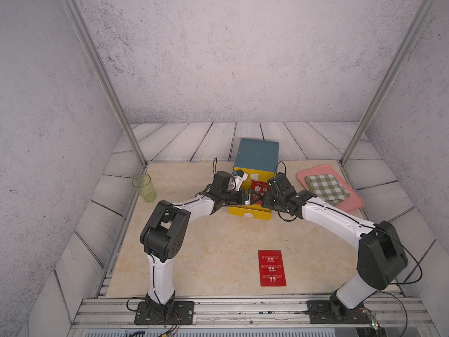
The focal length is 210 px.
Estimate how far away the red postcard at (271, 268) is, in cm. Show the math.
Edges: (258, 269), (284, 267)
Real size ≈ 10.3 cm
Apparent size = √((284 − 258)² + (269 − 267)²) = 26 px
Depth = focal length × real size / apparent size = 210 × 10.3 / 26 = 83.2 cm
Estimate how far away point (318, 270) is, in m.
0.85
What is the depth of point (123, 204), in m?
1.07
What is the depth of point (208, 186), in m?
0.80
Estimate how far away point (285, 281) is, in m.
0.81
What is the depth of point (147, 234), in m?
0.54
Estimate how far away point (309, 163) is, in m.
1.25
